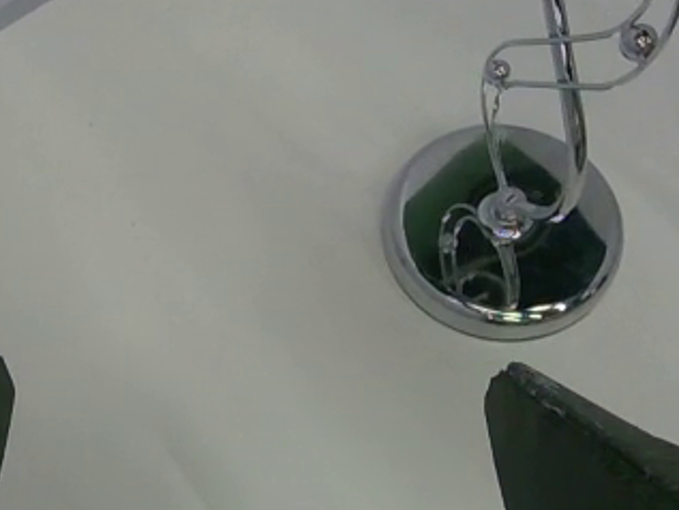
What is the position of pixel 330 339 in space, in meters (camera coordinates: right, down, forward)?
(-0.007, 0.053, 0.520)

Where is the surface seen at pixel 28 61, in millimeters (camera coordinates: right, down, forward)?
(-237, -148, 617)

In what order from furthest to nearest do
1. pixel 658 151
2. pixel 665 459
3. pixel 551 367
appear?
pixel 658 151 → pixel 551 367 → pixel 665 459

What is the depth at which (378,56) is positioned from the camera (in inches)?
24.30

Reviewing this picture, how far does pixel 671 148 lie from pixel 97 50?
0.41 metres

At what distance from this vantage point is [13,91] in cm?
60.5

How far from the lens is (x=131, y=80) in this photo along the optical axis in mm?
609

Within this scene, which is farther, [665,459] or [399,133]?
[399,133]

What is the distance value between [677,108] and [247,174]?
11.62 inches

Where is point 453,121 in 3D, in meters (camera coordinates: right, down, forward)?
(0.076, -0.092, 0.594)

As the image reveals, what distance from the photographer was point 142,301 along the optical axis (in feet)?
1.74

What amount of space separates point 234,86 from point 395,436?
0.904ft

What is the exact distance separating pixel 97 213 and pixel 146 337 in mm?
100

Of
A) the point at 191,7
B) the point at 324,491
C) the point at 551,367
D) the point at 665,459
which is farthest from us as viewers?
the point at 191,7

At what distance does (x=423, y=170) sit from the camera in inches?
21.91

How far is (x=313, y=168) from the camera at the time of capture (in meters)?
0.57

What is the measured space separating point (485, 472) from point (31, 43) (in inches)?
17.77

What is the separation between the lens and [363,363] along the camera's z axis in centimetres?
51.4

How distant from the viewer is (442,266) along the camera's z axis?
0.52 m

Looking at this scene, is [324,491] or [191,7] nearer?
[324,491]

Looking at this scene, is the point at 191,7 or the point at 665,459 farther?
the point at 191,7

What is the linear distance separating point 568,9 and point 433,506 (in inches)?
14.74

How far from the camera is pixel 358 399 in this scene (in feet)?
1.65
